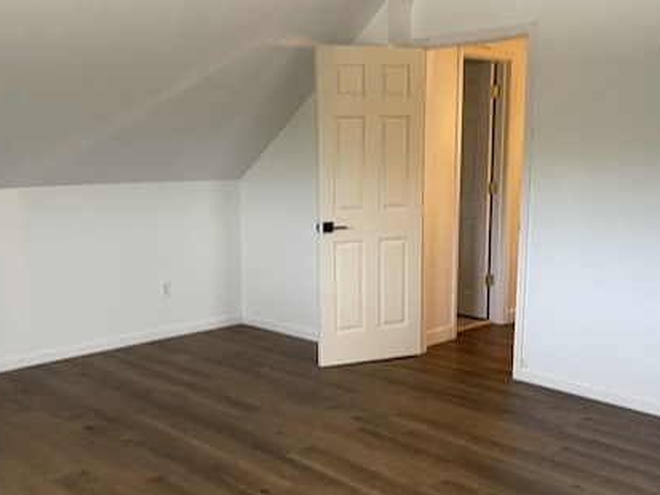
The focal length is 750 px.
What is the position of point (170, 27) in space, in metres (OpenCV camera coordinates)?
(-0.87, -1.19, 4.08)

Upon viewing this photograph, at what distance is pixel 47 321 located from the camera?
195 inches

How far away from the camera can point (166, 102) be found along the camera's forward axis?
476cm

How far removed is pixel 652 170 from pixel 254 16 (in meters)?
2.33

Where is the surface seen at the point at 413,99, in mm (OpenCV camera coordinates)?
(534, -956, 4936)

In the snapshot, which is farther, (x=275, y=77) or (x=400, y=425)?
(x=275, y=77)

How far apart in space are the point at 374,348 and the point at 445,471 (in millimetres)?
1756

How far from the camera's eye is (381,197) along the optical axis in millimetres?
4899

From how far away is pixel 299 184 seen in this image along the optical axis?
562 cm

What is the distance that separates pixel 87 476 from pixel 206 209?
299cm

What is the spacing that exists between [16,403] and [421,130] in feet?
9.91

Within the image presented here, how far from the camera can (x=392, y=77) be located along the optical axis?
4.85 m

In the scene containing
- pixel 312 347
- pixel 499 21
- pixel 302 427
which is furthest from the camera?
pixel 312 347

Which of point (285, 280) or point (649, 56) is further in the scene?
point (285, 280)

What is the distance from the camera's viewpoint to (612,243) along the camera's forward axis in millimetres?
4166

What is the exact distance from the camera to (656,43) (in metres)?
3.93

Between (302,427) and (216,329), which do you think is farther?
(216,329)

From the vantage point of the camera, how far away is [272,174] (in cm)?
581

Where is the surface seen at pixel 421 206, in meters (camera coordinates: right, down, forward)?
(0.61, -0.27, 5.06)

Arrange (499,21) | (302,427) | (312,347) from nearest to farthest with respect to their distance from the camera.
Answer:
(302,427) < (499,21) < (312,347)

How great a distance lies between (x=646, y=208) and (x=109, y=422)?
304 centimetres

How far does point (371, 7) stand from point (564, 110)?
1.41m

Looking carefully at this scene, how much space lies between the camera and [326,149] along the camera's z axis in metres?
4.68
